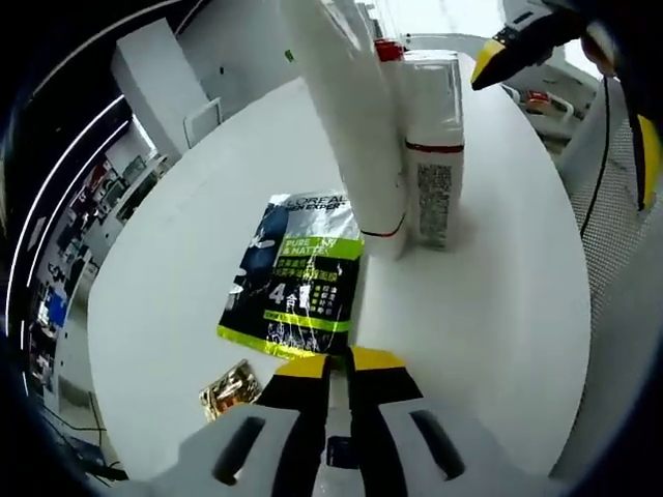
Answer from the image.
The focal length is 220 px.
the surface at [349, 433]/the surface at [177, 257] closer to camera = surface at [349, 433]
the surface at [221, 140] depth (from camera) (mm) = 580
depth to the surface at [196, 314] (mm) = 176
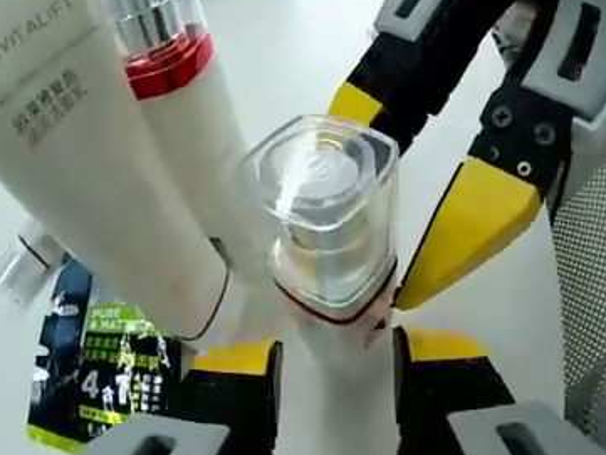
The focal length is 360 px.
the surface at [477, 121]/the surface at [193, 32] closer to camera = surface at [193, 32]
the surface at [497, 78] depth (from camera) (mm) = 286
depth to the surface at [148, 229] (mm) = 106
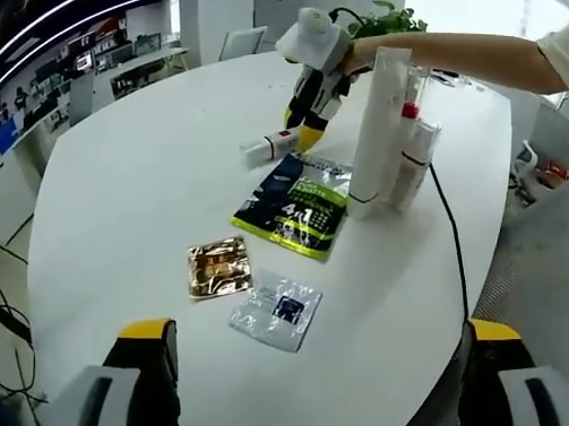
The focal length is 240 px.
the surface at [425, 163]/the surface at [235, 228] closer to camera = surface at [425, 163]
the surface at [391, 96] depth (from camera) (mm) = 161
depth to the surface at [200, 366] (mm) = 164
